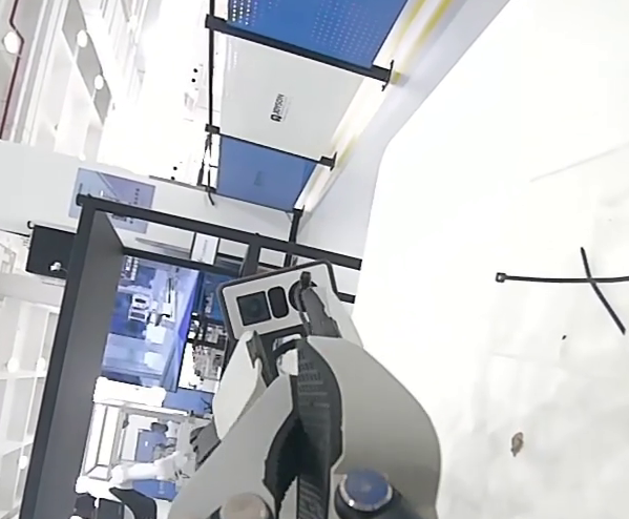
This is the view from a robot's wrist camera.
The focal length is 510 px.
Between point <579, 323> and point <28, 86>, the one that comes first in depth is point <579, 323>.
Relative to the camera, point <620, 516> sits at a depth of 8 in.
The 3D distance between point <9, 231> and point <579, 323> comes to 127 in.
Looking through the camera, point <611, 103> is about 11 in away.
The picture puts point <34, 372> at a depth of 183 in.
Seen from the camera, point <9, 231> lies at a depth of 114 in.
